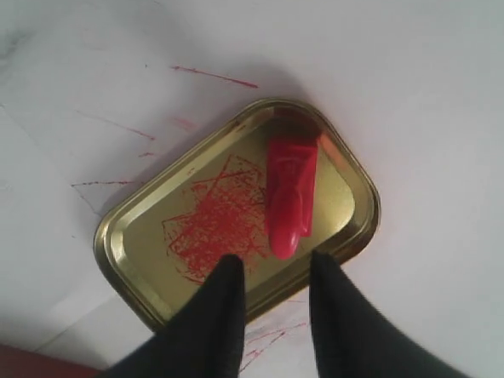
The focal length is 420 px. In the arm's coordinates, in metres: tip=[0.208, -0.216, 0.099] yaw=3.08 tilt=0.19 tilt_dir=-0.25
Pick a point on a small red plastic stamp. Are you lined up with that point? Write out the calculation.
Small red plastic stamp: pixel (292, 157)
Going straight down, the gripper lands at: (292, 231)
Offset right in the picture ~ -0.004 m
Offset up in the picture ~ 0.020 m
Picture right, in the arm's axes = (cos(yaw), sin(yaw)) = (cos(3.08), sin(3.08)) = (-0.998, 0.062)
Picture up, in the arm's axes = (-sin(yaw), cos(yaw)) = (-0.062, -0.998)
Move = offset right * picture right + offset up * picture up = -0.004 * (-0.998, 0.062) + 0.020 * (-0.062, -0.998) = (0.003, -0.020) m
Goal = tip + move = (0.208, -0.216) + (0.003, -0.020) = (0.211, -0.236) m
Length of the move = sqrt(0.003**2 + (-0.020)**2) = 0.02022 m
Lined up (within 0.02 m)? 0.02022 >= 0.02, so no
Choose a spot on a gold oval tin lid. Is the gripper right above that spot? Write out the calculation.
Gold oval tin lid: pixel (159, 243)
Going straight down, the gripper lands at: (292, 231)
Offset right in the picture ~ -0.073 m
Offset up in the picture ~ -0.033 m
Picture right, in the arm's axes = (cos(yaw), sin(yaw)) = (cos(3.08), sin(3.08)) = (-0.998, 0.062)
Picture up, in the arm's axes = (-sin(yaw), cos(yaw)) = (-0.062, -0.998)
Move = offset right * picture right + offset up * picture up = -0.073 * (-0.998, 0.062) + (-0.033) * (-0.062, -0.998) = (0.075, 0.028) m
Goal = tip + move = (0.208, -0.216) + (0.075, 0.028) = (0.283, -0.188) m
Length of the move = sqrt(0.075**2 + 0.028**2) = 0.080 m
Lined up (within 0.02 m)? 0.080 >= 0.02, so no
